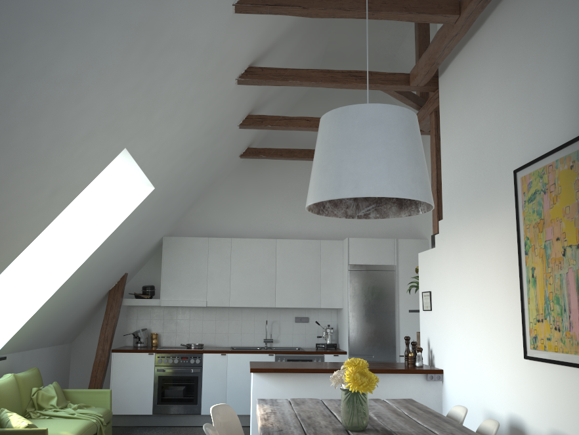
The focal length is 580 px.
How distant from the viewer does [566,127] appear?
10.5 feet

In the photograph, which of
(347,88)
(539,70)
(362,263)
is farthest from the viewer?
(362,263)

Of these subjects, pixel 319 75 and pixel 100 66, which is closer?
pixel 100 66

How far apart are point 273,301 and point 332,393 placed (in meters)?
2.72

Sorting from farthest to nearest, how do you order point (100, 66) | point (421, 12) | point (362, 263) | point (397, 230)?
point (397, 230) > point (362, 263) > point (421, 12) > point (100, 66)

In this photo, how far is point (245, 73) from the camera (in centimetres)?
535

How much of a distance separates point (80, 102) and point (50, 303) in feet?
9.94

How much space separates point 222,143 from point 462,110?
115 inches

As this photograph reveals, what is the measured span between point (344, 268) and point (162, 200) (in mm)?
2637

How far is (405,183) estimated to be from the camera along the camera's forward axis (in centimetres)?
291

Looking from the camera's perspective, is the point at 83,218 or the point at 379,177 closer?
the point at 379,177

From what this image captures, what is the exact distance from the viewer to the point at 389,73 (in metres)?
5.46

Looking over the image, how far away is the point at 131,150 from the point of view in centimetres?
449

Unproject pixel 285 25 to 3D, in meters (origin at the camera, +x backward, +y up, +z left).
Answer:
(-5.40, 1.78, 0.04)

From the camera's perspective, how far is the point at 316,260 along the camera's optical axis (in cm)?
778

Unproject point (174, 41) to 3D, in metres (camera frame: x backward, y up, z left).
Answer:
(-3.72, 1.12, 0.74)

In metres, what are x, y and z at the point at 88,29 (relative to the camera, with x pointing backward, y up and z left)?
(-2.84, 0.91, 0.98)

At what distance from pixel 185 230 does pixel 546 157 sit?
568cm

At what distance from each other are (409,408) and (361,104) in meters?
2.02

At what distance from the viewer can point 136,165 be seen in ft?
16.0

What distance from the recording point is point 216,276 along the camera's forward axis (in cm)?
765

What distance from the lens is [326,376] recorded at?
504cm
